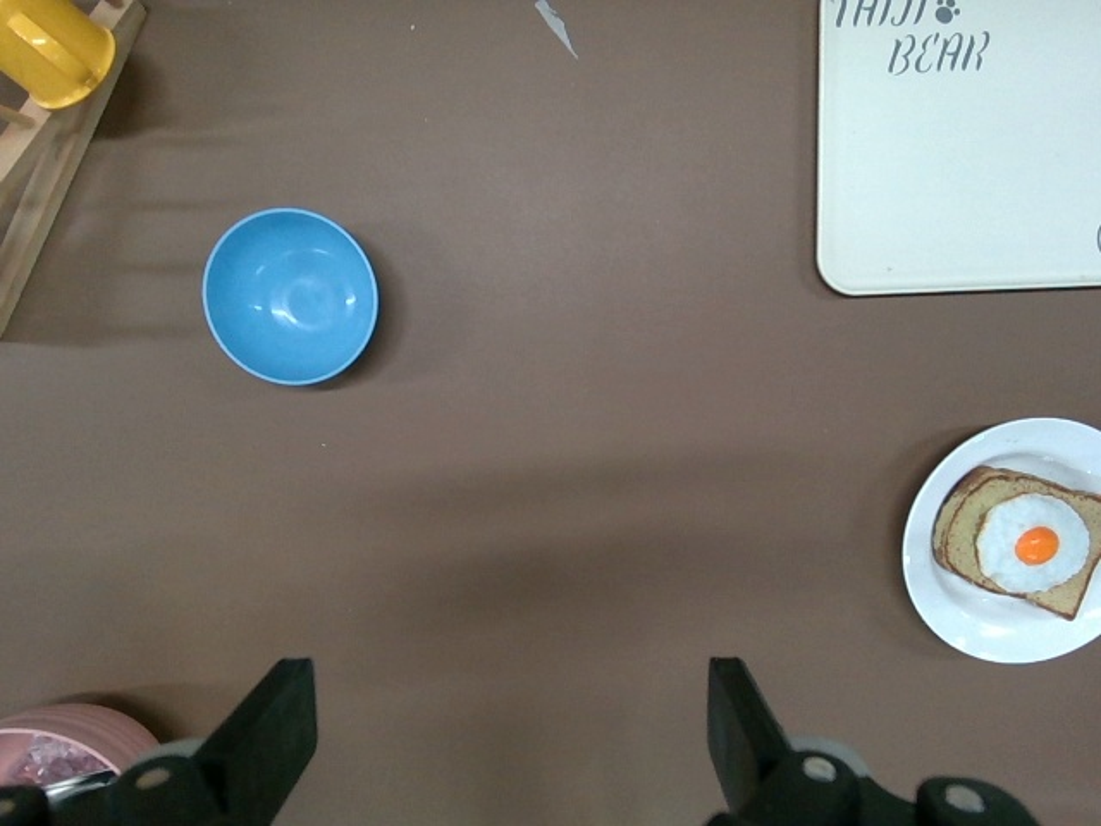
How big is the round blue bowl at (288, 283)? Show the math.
True span ≈ 13.6 cm
Opposite edges: (290, 209), (290, 384)
Span in the image = 384 − 209 = 175 px
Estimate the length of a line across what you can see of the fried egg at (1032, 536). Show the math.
True span ≈ 8.1 cm
Opposite edges: (1032, 494), (1032, 591)
Span in the image = 591 − 494 = 97 px
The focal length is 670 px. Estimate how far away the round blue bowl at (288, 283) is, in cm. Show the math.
Distance = focal length × true span / span in the image = 670 × 13.6 / 175 = 52.1 cm
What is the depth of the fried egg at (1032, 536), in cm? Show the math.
Distance = focal length × true span / span in the image = 670 × 8.1 / 97 = 55.9 cm
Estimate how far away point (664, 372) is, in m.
0.58
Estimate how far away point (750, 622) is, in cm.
61.0
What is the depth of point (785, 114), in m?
0.55
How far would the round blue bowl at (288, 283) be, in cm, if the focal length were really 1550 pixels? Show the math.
Distance = focal length × true span / span in the image = 1550 × 13.6 / 175 = 120.5 cm
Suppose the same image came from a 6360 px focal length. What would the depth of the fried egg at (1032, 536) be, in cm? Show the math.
Distance = focal length × true span / span in the image = 6360 × 8.1 / 97 = 531.1 cm
